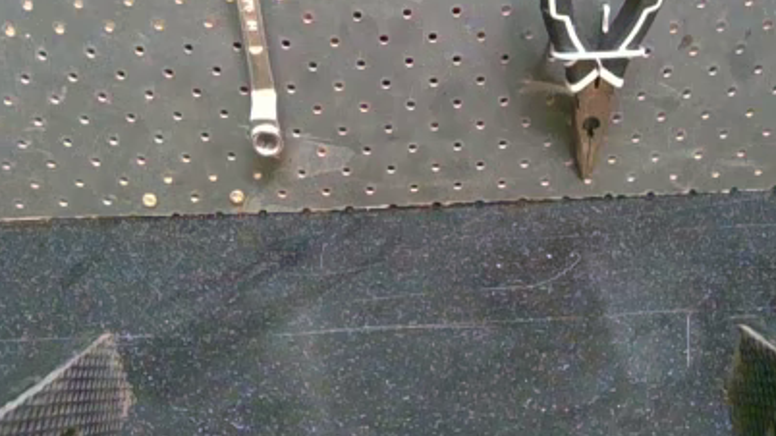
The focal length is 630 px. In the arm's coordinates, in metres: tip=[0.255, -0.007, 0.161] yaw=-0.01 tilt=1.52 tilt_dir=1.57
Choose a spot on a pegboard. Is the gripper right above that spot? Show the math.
Pegboard: at (26, 83)
Where the gripper would land: below the image
Error right in the image ~ -0.225 m
Error up in the image ~ 0.227 m
Image right, in the arm's axes = (cos(yaw), sin(yaw)) = (cos(-0.01), sin(-0.01)) = (1.000, -0.010)
Image up, in the arm's axes = (-sin(yaw), cos(yaw)) = (0.010, 1.000)
Move = error right * image right + error up * image up = -0.225 * (1.000, -0.010) + 0.227 * (0.010, 1.000) = (-0.223, 0.229) m
New position = tip + move = (0.255, -0.007) + (-0.223, 0.229) = (0.032, 0.222) m
Length of the move = sqrt((-0.223)**2 + 0.229**2) = 0.320 m
Lined up (within 0.02 m)? 0.320 >= 0.02, so no
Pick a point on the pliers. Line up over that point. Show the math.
Pliers: at (597, 66)
Where the gripper would land: below the image
Error right in the image ~ 0.077 m
Error up in the image ~ 0.224 m
Image right, in the arm's axes = (cos(yaw), sin(yaw)) = (cos(-0.01), sin(-0.01)) = (1.000, -0.010)
Image up, in the arm's axes = (-sin(yaw), cos(yaw)) = (0.010, 1.000)
Move = error right * image right + error up * image up = 0.077 * (1.000, -0.010) + 0.224 * (0.010, 1.000) = (0.079, 0.223) m
New position = tip + move = (0.255, -0.007) + (0.079, 0.223) = (0.334, 0.216) m
Length of the move = sqrt(0.079**2 + 0.223**2) = 0.237 m
Lined up already (within 0.02 m)? 0.237 >= 0.02, so no
